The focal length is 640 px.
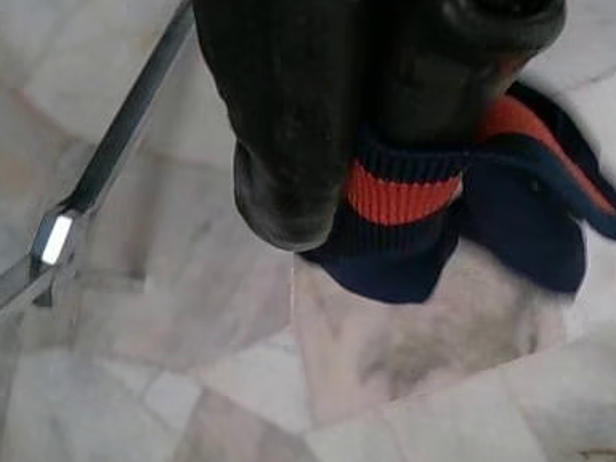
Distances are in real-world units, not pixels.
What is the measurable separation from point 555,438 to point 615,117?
43.4 centimetres

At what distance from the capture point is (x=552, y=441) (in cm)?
83.3

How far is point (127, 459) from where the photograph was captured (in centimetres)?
92.4

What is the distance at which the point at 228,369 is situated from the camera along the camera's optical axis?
0.845m

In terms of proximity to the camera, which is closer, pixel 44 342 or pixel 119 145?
pixel 119 145

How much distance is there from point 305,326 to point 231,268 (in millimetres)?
119

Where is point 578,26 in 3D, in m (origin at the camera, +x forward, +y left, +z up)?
(0.625, -0.264, 0.200)

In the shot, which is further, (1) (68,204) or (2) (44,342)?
(2) (44,342)

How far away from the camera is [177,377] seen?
859 mm

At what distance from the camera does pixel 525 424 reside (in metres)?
0.827

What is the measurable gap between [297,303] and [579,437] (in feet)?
1.387

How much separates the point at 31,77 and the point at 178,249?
0.245 meters

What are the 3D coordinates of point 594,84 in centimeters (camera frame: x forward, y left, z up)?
(64.4, -29.1, 14.9)

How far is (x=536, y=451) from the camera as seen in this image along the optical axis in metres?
0.843

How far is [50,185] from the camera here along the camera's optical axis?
0.769m

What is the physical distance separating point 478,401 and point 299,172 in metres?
0.815

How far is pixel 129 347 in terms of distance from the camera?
849 millimetres

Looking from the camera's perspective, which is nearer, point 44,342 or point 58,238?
point 58,238

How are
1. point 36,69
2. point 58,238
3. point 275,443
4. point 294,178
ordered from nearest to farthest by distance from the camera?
point 294,178 → point 58,238 → point 36,69 → point 275,443

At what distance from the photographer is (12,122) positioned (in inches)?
29.13

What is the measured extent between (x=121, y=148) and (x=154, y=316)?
37.6 cm

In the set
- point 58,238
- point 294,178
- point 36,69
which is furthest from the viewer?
point 36,69

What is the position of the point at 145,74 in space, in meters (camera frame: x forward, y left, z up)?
(0.537, 0.132, 0.128)
